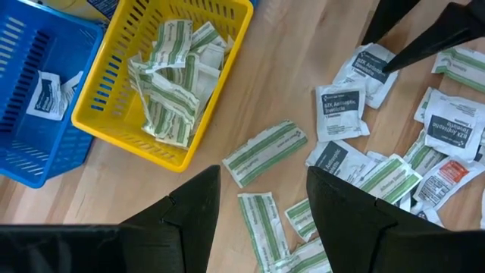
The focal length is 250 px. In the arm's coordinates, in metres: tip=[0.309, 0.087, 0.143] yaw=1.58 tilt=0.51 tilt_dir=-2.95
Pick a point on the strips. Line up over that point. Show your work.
Strips: at (264, 150)
Where the gripper would land: (269, 178)
Offset right in the picture ≈ -0.004 m
Offset up in the picture ≈ 0.028 m
Picture right, in the arm's axes = (cos(yaw), sin(yaw)) = (cos(1.58), sin(1.58)) = (-0.009, 1.000)
Picture up, in the arm's axes = (-sin(yaw), cos(yaw)) = (-1.000, -0.009)
Move = offset right × picture right + offset up × picture up = -0.004 × (-0.009, 1.000) + 0.028 × (-1.000, -0.009) = (-0.028, -0.004) m
Goal = tip + move = (0.309, 0.087) + (-0.028, -0.004) = (0.281, 0.083) m
Length of the move = √((-0.028)² + (-0.004)²) = 0.028 m
Lined up to begin with (within 0.02 m)? 0.028 ≥ 0.02, so no
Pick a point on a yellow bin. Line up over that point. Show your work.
Yellow bin: at (226, 68)
Where the gripper would land: (269, 178)
Offset right in the picture ≈ -0.032 m
Offset up in the picture ≈ 0.088 m
Picture right, in the arm's axes = (cos(yaw), sin(yaw)) = (cos(1.58), sin(1.58)) = (-0.009, 1.000)
Picture up, in the arm's axes = (-sin(yaw), cos(yaw)) = (-1.000, -0.009)
Move = offset right × picture right + offset up × picture up = -0.032 × (-0.009, 1.000) + 0.088 × (-1.000, -0.009) = (-0.088, -0.033) m
Goal = tip + move = (0.309, 0.087) + (-0.088, -0.033) = (0.221, 0.054) m
Length of the move = √((-0.088)² + (-0.033)²) = 0.094 m
Lined up to begin with (within 0.02 m)? 0.094 ≥ 0.02, so no
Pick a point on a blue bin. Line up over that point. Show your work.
Blue bin: at (31, 152)
Where the gripper would land: (269, 178)
Offset right in the picture ≈ -0.252 m
Offset up in the picture ≈ 0.028 m
Picture right, in the arm's axes = (cos(yaw), sin(yaw)) = (cos(1.58), sin(1.58)) = (-0.009, 1.000)
Picture up, in the arm's axes = (-sin(yaw), cos(yaw)) = (-1.000, -0.009)
Move = offset right × picture right + offset up × picture up = -0.252 × (-0.009, 1.000) + 0.028 × (-1.000, -0.009) = (-0.026, -0.252) m
Goal = tip + move = (0.309, 0.087) + (-0.026, -0.252) = (0.283, -0.165) m
Length of the move = √((-0.026)² + (-0.252)²) = 0.253 m
Lined up to begin with (within 0.02 m)? 0.253 ≥ 0.02, so no
